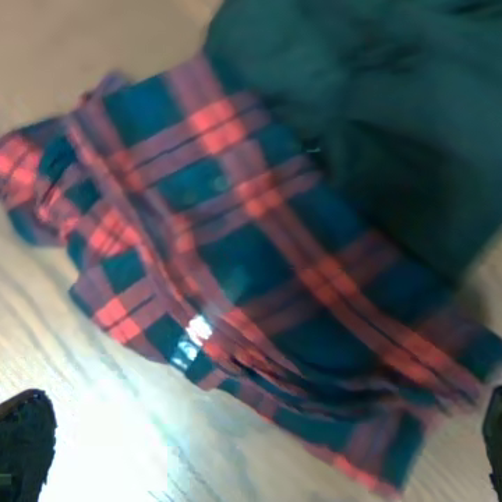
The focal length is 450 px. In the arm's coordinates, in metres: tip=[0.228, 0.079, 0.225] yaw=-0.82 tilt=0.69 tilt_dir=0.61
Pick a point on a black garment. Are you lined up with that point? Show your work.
Black garment: at (426, 98)
Going straight down, the gripper lands at: (220, 375)
Error right in the image ≈ 0.140 m
Error up in the image ≈ 0.194 m
Image right, in the arm's axes = (cos(yaw), sin(yaw)) = (cos(-0.82), sin(-0.82)) = (0.682, -0.731)
Image up, in the arm's axes = (-sin(yaw), cos(yaw)) = (0.731, 0.682)
Move = error right · image right + error up · image up = 0.140 · (0.682, -0.731) + 0.194 · (0.731, 0.682) = (0.237, 0.030) m
Target = tip + move = (0.228, 0.079) + (0.237, 0.030) = (0.465, 0.109) m
Distance to move = √(0.237² + 0.030²) = 0.239 m
Lined up (within 0.02 m)? 0.239 ≥ 0.02, so no
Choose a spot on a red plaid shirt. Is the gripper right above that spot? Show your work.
Red plaid shirt: at (162, 180)
Going straight down, the gripper lands at: (220, 375)
Error right in the image ≈ -0.043 m
Error up in the image ≈ 0.124 m
Image right, in the arm's axes = (cos(yaw), sin(yaw)) = (cos(-0.82), sin(-0.82)) = (0.682, -0.731)
Image up, in the arm's axes = (-sin(yaw), cos(yaw)) = (0.731, 0.682)
Move = error right · image right + error up · image up = -0.043 · (0.682, -0.731) + 0.124 · (0.731, 0.682) = (0.061, 0.116) m
Target = tip + move = (0.228, 0.079) + (0.061, 0.116) = (0.289, 0.195) m
Distance to move = √(0.061² + 0.116²) = 0.131 m
Lined up (within 0.02 m)? 0.131 ≥ 0.02, so no
